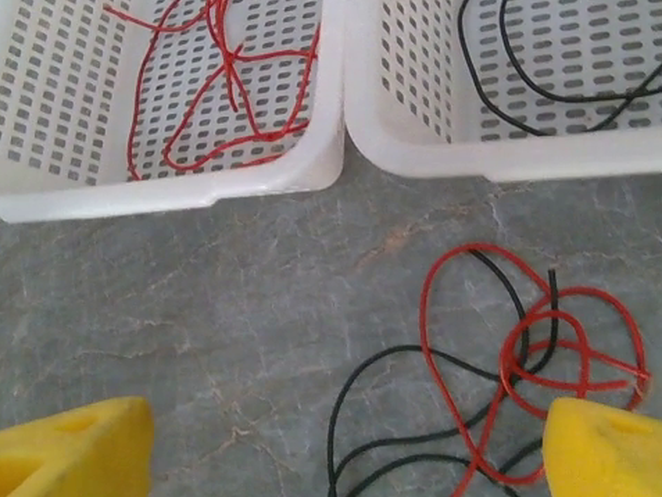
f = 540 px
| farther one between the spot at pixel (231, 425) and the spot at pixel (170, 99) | spot at pixel (170, 99) |
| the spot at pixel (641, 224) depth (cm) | 27.7 |
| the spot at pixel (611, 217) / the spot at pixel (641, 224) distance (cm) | 1.5 |
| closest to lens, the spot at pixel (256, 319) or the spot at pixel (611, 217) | spot at pixel (611, 217) |
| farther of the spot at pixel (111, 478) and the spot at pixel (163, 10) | spot at pixel (163, 10) |
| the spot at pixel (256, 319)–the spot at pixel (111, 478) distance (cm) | 27.1 |
